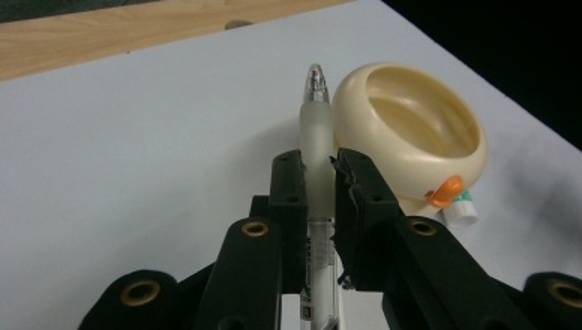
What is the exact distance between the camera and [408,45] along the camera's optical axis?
461 millimetres

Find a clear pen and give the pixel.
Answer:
[315, 128]

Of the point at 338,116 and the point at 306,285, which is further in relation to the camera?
the point at 338,116

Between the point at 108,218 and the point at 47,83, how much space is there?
130 mm

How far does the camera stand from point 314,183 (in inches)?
3.59

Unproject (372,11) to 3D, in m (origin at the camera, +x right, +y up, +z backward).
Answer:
(0.124, 0.233, -0.494)

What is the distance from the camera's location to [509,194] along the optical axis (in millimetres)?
333

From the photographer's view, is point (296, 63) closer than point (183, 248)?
No

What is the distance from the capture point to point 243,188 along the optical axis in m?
0.244

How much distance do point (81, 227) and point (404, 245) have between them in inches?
7.79

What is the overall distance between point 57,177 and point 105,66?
114 millimetres

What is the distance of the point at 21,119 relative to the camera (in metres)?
0.223

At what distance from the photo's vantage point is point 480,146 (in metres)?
0.193

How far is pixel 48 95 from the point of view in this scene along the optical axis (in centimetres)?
24.1

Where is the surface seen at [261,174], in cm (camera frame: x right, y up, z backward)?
(-2.3, -0.8, -25.6)

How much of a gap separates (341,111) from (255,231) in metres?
0.136

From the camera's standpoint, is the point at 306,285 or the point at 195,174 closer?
the point at 306,285

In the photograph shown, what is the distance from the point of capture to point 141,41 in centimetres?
33.5
